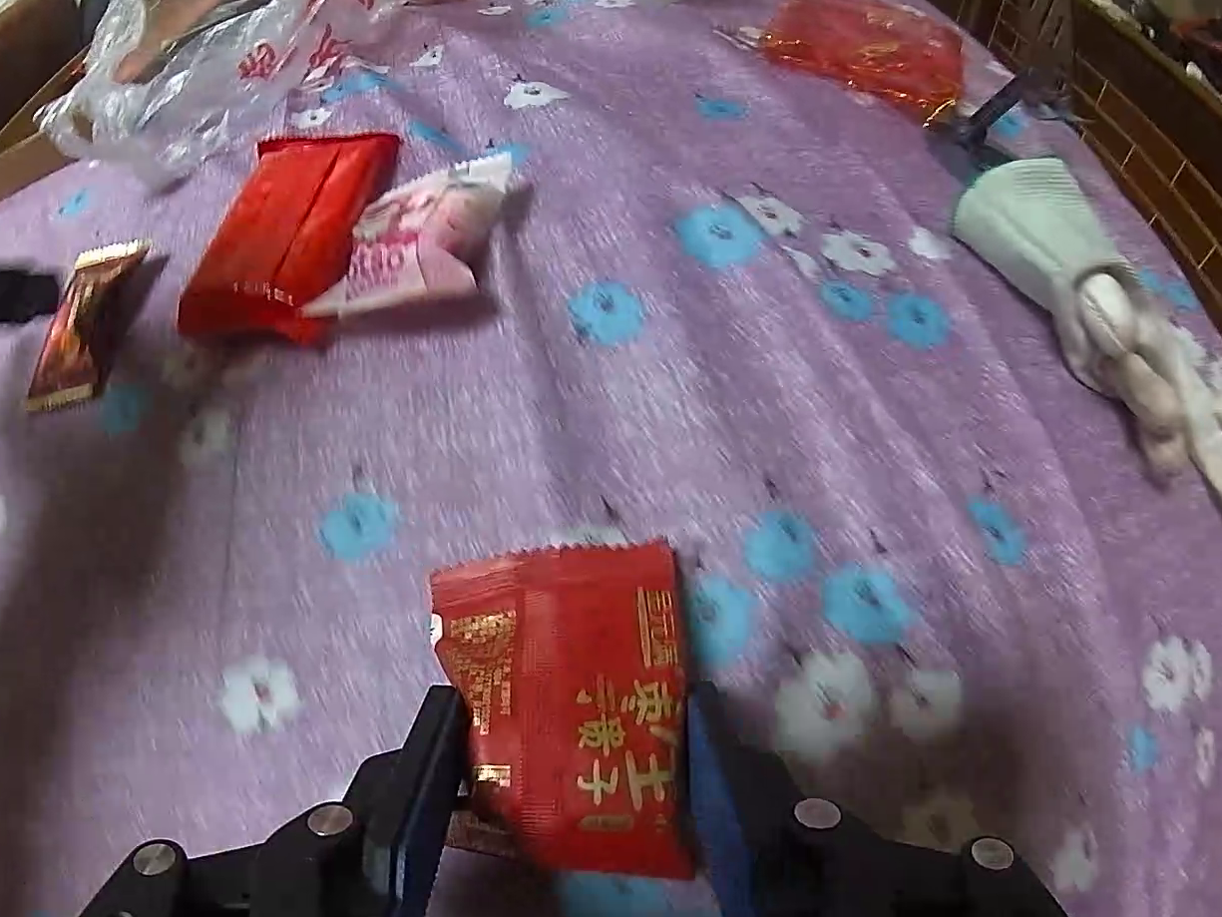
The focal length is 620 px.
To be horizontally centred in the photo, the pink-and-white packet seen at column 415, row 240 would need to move right.
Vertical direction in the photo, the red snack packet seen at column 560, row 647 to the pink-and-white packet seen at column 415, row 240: up.
